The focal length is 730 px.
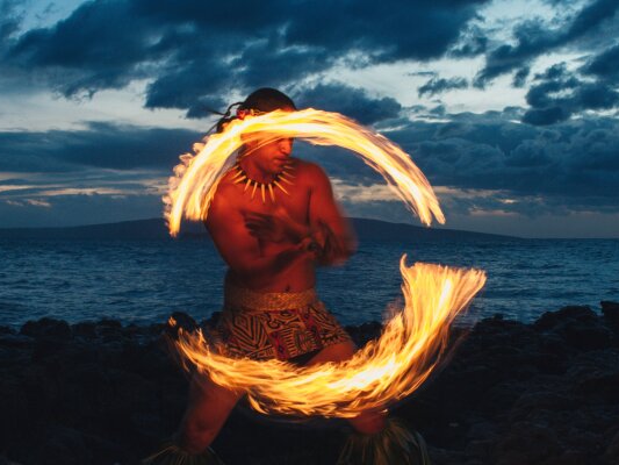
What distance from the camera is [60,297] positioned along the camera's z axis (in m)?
28.5

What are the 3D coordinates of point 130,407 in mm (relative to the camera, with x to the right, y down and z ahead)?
(-1827, 1785, 7414)

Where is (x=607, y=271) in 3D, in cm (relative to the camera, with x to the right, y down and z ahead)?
(1772, 231, 4395)

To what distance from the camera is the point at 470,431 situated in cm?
691

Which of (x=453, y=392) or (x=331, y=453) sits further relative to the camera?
(x=453, y=392)

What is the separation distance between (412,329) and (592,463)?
217 centimetres

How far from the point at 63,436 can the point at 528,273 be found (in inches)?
1385

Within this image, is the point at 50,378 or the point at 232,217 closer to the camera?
the point at 232,217

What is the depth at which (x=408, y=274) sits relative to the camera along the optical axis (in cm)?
441

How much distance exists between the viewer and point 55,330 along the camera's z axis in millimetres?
15603

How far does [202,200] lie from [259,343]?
3.01ft

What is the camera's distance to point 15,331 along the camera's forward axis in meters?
17.8

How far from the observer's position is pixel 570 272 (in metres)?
41.5

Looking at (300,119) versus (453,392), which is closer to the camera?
(300,119)

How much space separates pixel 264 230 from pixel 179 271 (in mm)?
38116

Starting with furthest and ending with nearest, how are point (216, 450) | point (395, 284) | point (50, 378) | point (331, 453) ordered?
point (395, 284) > point (50, 378) > point (216, 450) > point (331, 453)

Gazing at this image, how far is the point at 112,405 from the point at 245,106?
434 cm

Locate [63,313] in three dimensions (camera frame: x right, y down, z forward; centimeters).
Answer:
(-803, 263, 2362)

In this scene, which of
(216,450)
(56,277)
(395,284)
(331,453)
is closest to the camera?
(331,453)

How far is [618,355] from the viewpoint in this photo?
32.6 ft

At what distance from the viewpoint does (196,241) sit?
457 cm

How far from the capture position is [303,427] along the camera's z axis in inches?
178

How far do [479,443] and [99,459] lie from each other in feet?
10.4
